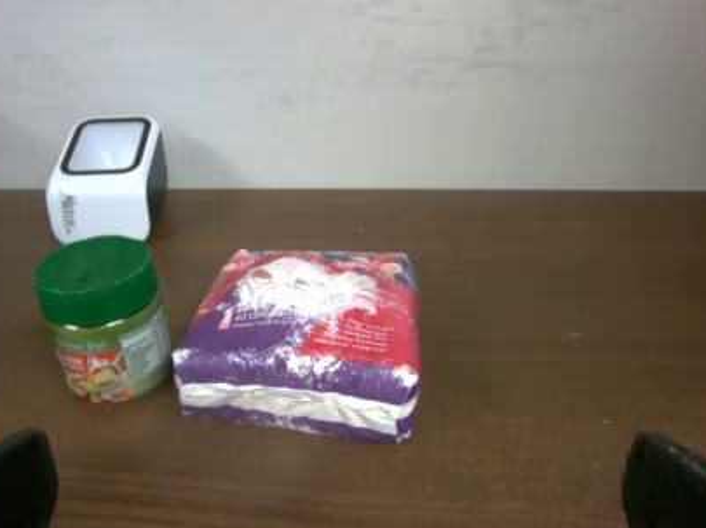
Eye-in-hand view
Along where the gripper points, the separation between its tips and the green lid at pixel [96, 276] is 20.6 cm.
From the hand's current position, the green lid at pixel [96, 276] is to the left.
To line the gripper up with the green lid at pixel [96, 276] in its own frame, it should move 13.2 cm left and 6.9 cm down.
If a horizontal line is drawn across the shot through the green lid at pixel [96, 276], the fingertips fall below it.
